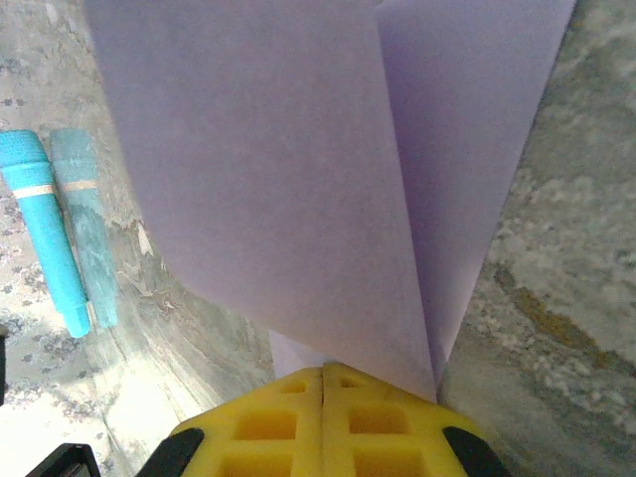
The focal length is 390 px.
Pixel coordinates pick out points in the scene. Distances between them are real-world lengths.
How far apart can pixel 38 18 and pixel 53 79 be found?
0.044 m

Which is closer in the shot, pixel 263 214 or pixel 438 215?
pixel 438 215

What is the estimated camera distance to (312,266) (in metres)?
0.088

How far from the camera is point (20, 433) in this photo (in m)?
0.602

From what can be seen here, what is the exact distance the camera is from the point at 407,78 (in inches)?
2.38

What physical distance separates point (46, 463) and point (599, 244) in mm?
166

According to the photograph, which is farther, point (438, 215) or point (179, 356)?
point (179, 356)

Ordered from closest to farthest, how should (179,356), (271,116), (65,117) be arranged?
(271,116) < (179,356) < (65,117)

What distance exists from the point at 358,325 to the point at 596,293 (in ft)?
0.146

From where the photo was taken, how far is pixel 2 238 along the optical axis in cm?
59.8

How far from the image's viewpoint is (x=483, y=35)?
50 millimetres

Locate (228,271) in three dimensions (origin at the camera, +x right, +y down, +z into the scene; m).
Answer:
(-0.028, 0.010, 0.121)

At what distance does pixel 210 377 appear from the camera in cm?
17.1

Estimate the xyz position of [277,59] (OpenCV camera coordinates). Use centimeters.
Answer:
(-0.9, -3.7, 7.9)

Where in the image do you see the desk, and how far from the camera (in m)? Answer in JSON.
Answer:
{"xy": [556, 257], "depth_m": 0.050}

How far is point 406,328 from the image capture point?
0.072m

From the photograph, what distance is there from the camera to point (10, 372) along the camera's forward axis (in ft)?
1.955

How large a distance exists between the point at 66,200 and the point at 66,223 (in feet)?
0.154
